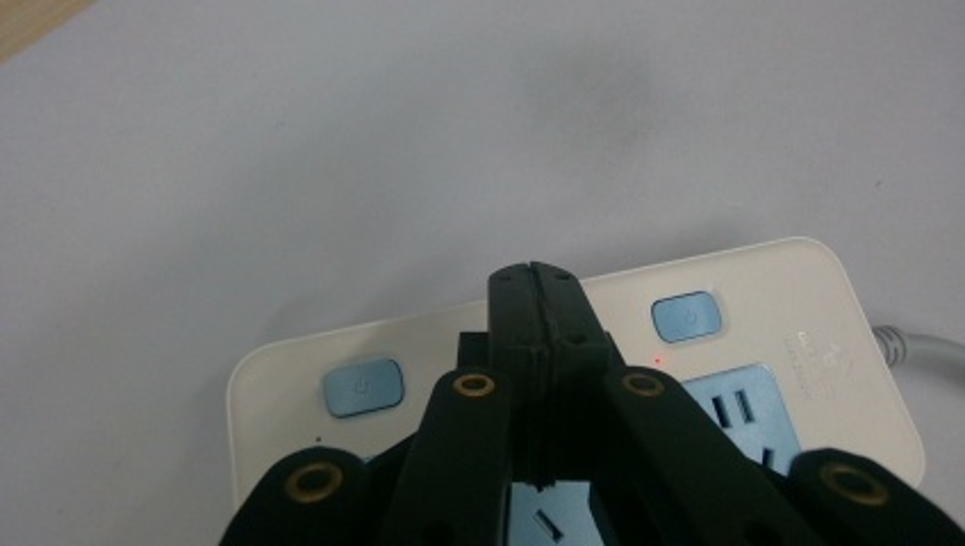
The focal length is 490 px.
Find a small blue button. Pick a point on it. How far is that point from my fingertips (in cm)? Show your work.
Where the fingertips would meet: pixel (527, 301), depth ≈ 11.2 cm
Small blue button: pixel (686, 312), depth ≈ 12.8 cm
Ahead = object depth − fingertip depth = 12.8 − 11.2 = 1.6 cm
Right of the fingertips ≈ 4.3 cm
Down from the fingertips ≈ 0.4 cm
Straight-line distance = √(ahead² + right² + down²) = √(1.6² + 4.3² + 0.4²) = 4.6 cm
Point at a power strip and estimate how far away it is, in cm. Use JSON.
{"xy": [754, 312], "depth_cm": 13.0}
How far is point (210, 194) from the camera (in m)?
0.159
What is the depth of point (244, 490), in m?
0.110
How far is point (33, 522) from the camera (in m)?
0.129
